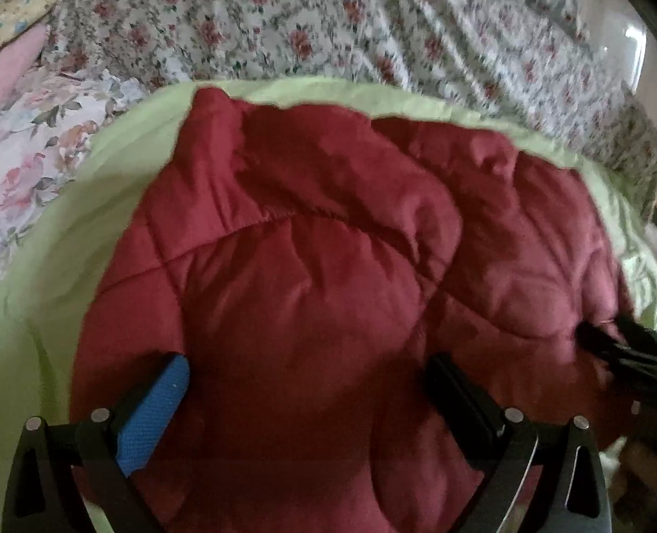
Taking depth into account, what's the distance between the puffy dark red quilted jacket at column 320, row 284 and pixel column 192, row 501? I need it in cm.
The distance is about 9.8 cm.
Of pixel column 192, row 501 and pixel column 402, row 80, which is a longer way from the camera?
Pixel column 402, row 80, I'd say.
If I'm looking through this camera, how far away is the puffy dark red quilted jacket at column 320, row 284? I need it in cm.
Around 11.2 cm.
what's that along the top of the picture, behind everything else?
it's a pale fabric with a floral print.
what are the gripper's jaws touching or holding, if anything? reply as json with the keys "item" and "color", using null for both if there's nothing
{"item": "puffy quilted fabric item", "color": "dark red"}
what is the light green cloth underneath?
the light green cloth is under the puffy dark red quilted item.
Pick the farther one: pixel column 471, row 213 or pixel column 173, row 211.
I think pixel column 471, row 213.
